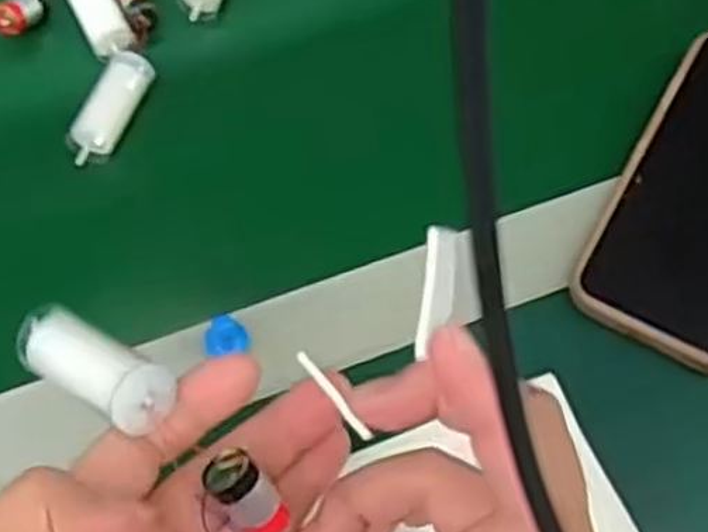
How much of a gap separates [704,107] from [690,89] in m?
0.012

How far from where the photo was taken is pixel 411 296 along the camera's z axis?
406 mm

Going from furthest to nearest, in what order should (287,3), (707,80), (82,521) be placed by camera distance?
(287,3) → (707,80) → (82,521)

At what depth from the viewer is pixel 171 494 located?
0.941 ft

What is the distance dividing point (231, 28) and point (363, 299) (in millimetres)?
177

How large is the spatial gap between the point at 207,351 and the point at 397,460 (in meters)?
0.131

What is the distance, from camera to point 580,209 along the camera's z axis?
43.2cm

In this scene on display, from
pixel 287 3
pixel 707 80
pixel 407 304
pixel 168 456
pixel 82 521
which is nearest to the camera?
pixel 82 521

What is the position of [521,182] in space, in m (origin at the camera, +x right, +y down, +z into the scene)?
(0.082, -0.041, 0.490)

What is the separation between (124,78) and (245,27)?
78mm

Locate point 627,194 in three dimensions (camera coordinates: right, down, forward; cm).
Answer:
(11.9, -3.1, 43.4)

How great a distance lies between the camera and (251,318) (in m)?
0.409

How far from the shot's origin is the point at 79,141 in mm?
450

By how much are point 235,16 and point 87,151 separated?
111 millimetres

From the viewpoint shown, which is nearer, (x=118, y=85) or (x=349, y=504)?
(x=349, y=504)

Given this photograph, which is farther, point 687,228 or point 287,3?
point 287,3

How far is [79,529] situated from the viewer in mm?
236

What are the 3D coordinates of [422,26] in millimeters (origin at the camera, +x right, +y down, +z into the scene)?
(36, -126, 521)

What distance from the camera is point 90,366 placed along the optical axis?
0.955 ft

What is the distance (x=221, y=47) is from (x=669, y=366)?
0.266 m

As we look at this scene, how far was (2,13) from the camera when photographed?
0.475m

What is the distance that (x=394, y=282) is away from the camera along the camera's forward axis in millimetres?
407

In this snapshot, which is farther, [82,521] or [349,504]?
[349,504]
